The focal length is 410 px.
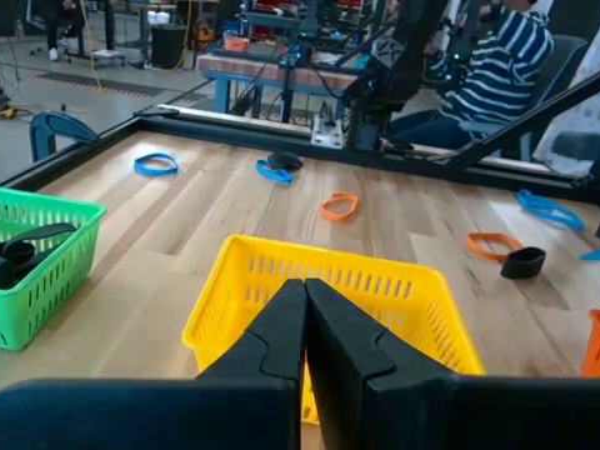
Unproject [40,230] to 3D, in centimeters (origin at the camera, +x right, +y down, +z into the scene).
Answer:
(-18.8, 0.4, 27.9)

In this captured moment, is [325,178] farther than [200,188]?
Yes

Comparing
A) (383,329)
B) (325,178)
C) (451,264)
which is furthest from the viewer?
(325,178)

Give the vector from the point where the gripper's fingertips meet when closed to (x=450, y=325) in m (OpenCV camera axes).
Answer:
(0.087, 0.040, 0.136)

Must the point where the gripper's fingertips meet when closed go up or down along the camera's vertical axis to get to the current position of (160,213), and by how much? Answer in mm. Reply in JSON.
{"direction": "up", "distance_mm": 32}

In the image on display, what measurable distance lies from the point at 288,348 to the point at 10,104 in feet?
14.261

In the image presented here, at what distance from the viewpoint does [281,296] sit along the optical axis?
0.091 m

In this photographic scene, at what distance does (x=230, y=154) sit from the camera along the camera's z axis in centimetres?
60.5

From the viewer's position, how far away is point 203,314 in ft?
0.709

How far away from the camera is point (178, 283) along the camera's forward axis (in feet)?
1.052

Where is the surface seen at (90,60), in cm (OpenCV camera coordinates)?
(-269.0, -211.4, 500.3)

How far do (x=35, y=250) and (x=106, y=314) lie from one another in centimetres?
7.8

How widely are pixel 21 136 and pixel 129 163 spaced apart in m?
3.090

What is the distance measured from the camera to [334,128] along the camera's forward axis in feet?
2.350

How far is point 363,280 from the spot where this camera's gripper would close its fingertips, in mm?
187

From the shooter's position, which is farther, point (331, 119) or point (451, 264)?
point (331, 119)

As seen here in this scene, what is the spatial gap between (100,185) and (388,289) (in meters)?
0.345

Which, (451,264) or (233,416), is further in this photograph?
(451,264)

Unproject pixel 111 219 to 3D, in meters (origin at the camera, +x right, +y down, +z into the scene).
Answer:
(-0.188, -0.006, 0.391)

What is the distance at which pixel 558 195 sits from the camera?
2.100 feet

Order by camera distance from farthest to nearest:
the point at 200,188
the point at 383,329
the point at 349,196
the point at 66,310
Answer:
1. the point at 349,196
2. the point at 200,188
3. the point at 66,310
4. the point at 383,329

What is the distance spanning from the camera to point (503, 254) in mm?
437

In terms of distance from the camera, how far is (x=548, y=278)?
1.378 ft

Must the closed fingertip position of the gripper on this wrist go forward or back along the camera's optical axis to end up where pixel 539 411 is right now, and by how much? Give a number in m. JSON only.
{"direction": "back", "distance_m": 0.073}

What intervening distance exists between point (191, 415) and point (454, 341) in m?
0.228

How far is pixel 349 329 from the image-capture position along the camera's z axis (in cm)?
7.5

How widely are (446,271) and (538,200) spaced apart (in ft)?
0.956
